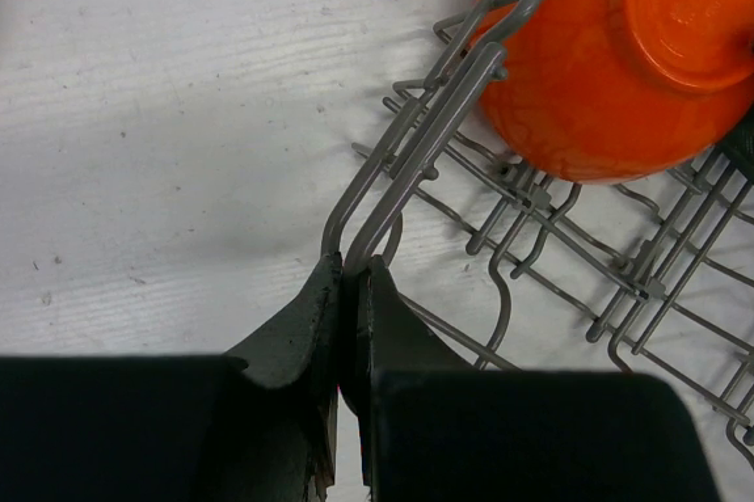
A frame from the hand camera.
Input: In a list sorted by decreasing x-coordinate, would an object exactly at the image centre come after or before the glossy orange bowl at (635, 68)?
1) before
2) after
Output: 2
Input: If the image were rotated by four quarter turns, would the glossy orange bowl at (635, 68) sit on the left or right?
1) right
2) left
Output: 1
